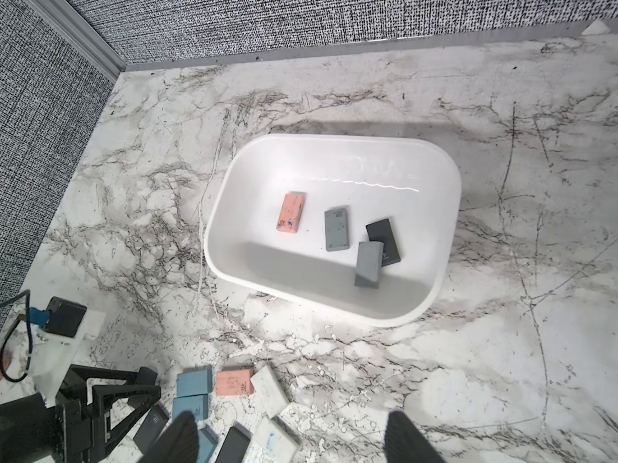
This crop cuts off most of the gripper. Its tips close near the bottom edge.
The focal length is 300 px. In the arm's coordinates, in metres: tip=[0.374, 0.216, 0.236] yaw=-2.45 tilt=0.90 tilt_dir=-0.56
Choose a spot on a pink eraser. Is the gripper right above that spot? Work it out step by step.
Pink eraser: pixel (292, 203)
Going straight down, the gripper lands at: (380, 403)
Error right in the image ~ -0.083 m
Error up in the image ~ 0.212 m
Image right, in the arm's axes = (cos(yaw), sin(yaw)) = (cos(-2.45), sin(-2.45)) = (-0.770, -0.638)
Image up, in the arm's axes = (-sin(yaw), cos(yaw)) = (0.638, -0.770)
Move = error right * image right + error up * image up = -0.083 * (-0.770, -0.638) + 0.212 * (0.638, -0.770) = (0.199, -0.110) m
Target = tip + move = (0.374, 0.216) + (0.199, -0.110) = (0.573, 0.106) m
Length of the move = sqrt(0.199**2 + (-0.110)**2) = 0.227 m
Lined up (within 0.02 m)? 0.227 >= 0.02, so no
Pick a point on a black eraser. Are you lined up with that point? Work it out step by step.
Black eraser: pixel (380, 233)
Going straight down, the gripper lands at: (380, 403)
Error right in the image ~ 0.017 m
Error up in the image ~ 0.157 m
Image right, in the arm's axes = (cos(yaw), sin(yaw)) = (cos(-2.45), sin(-2.45)) = (-0.770, -0.638)
Image up, in the arm's axes = (-sin(yaw), cos(yaw)) = (0.638, -0.770)
Move = error right * image right + error up * image up = 0.017 * (-0.770, -0.638) + 0.157 * (0.638, -0.770) = (0.087, -0.132) m
Target = tip + move = (0.374, 0.216) + (0.087, -0.132) = (0.461, 0.084) m
Length of the move = sqrt(0.087**2 + (-0.132)**2) = 0.158 m
Lined up (within 0.02 m)? 0.158 >= 0.02, so no
